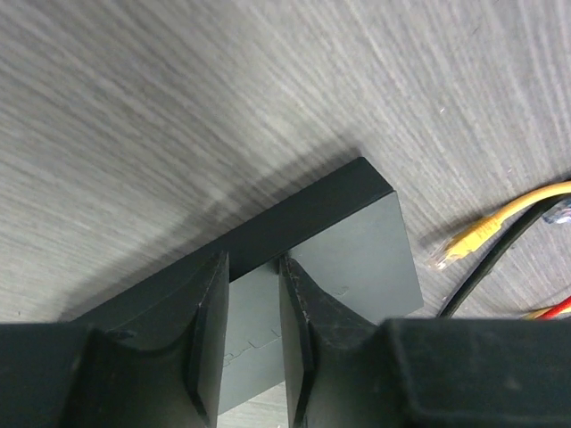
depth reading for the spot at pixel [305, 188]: 16 centimetres
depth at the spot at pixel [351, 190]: 15 centimetres
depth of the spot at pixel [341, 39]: 13 centimetres
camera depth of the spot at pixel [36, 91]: 10 centimetres
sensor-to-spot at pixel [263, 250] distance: 15 centimetres
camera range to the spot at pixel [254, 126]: 14 centimetres
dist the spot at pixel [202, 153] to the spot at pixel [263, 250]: 4 centimetres
